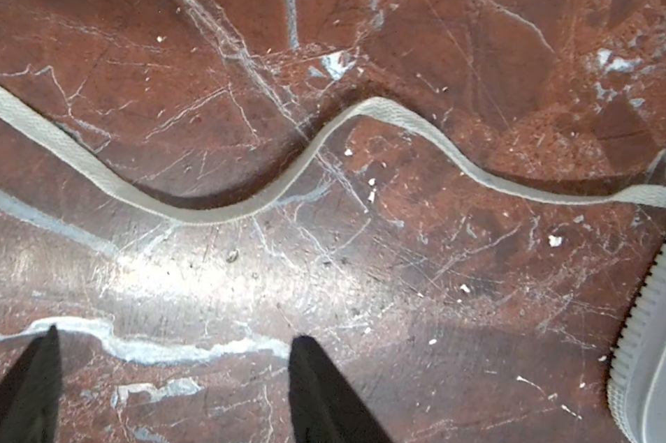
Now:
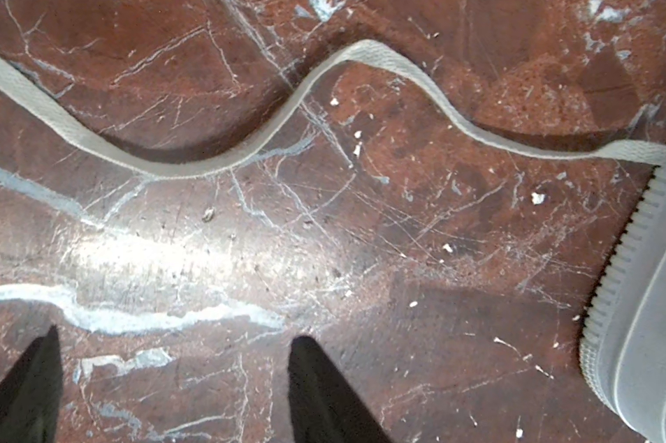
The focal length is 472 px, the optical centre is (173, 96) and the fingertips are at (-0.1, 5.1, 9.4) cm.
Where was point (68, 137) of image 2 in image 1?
[105, 188]
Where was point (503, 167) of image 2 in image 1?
[518, 211]
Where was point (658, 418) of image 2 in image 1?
out of view
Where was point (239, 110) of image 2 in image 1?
[259, 161]
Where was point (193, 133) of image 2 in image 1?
[217, 182]
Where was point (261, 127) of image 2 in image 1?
[280, 176]
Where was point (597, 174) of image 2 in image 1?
[616, 217]
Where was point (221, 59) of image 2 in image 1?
[242, 116]
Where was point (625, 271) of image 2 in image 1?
[650, 314]
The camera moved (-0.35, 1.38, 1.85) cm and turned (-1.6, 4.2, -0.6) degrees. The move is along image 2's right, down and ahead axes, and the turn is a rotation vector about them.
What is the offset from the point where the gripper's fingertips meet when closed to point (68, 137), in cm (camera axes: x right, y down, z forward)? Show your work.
Same point in image 1: (105, 188)
Lens distortion: small, but non-square pixels can throw off triangulation
Depth by eye ≈ 14.8 cm
Right of the camera = (x − centre x) × depth / focal length = (68 − 173) × 14.8 / 472 = -3.3 cm
Down from the camera = (y − centre y) × depth / focal length = (137 − 96) × 14.8 / 472 = 1.3 cm
From the fingertips = (right, down, depth) − fingertips = (-3.3, 1.3, 14.8) − (-0.1, 5.1, 9.4) = (-3.2, -3.8, 5.4) cm
Between the fingers? no
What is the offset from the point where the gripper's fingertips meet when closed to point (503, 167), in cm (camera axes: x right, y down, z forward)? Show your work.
Same point in image 1: (518, 211)
Lens distortion: small
Without the rotation = (518, 211) rotated by (1.6, -4.2, 0.6) degrees = (465, 195)
Shift in x = 465 − 503 = -38 px
Pixels from centre = 465 − 173 = 292 px
Depth = (focal length × move right − pixels from centre × move ahead) / shift = (472 × (-0.35) − 292 × 1.85) / (-38) = (-165.2 − 540.2) / (-38) = -705.4 / (-38) = 18.6 cm
Right of the camera ≈ 13.1 cm
Down from the camera ≈ 2.6 cm
From the fingertips = (right, down, depth) − fingertips = (13.1, 2.6, 18.6) − (-0.1, 5.1, 9.4) = (13.2, -2.5, 9.2) cm
Between the fingers? no
